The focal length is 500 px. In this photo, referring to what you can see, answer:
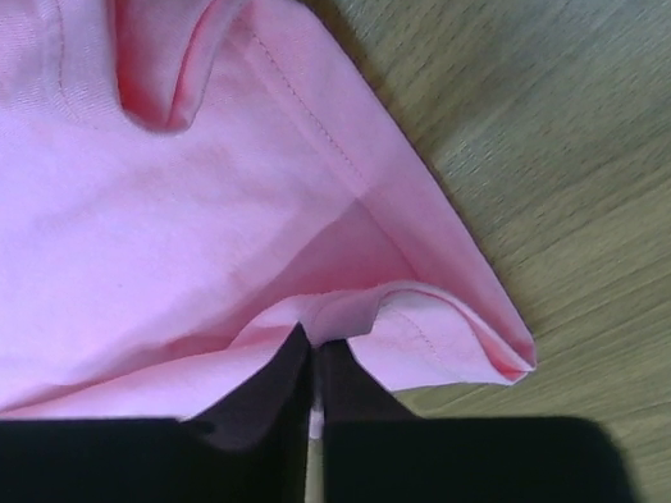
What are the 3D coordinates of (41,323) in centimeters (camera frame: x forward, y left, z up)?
(23.5, 13.8, -3.4)

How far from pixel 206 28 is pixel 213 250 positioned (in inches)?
3.66

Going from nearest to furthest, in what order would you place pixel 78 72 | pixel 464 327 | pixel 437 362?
1. pixel 78 72
2. pixel 464 327
3. pixel 437 362

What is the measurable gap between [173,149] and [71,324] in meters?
0.125

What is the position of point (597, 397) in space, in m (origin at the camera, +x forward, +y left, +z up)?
(0.212, -0.112, -0.063)

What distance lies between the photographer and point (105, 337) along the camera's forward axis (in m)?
0.234

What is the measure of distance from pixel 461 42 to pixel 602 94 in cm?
3.7

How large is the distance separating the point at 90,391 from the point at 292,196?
18.9 cm

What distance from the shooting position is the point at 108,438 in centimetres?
3.3

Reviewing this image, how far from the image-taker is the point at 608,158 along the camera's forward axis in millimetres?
134

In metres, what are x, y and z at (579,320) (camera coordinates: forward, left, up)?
(0.180, -0.088, -0.025)

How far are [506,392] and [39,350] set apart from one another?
0.229 metres

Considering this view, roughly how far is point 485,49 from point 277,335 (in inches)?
5.05

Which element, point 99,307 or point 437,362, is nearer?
point 437,362

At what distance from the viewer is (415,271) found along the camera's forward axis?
0.173 m

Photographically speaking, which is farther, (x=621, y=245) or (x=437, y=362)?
(x=437, y=362)

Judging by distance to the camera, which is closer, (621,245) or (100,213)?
(621,245)

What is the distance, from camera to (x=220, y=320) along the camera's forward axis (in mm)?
212

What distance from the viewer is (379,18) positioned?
118 mm

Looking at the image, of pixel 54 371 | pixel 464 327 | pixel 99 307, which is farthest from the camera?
pixel 54 371

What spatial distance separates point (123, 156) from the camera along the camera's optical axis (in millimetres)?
159

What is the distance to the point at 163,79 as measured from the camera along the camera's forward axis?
10.8 centimetres

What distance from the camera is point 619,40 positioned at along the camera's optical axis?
0.114 metres
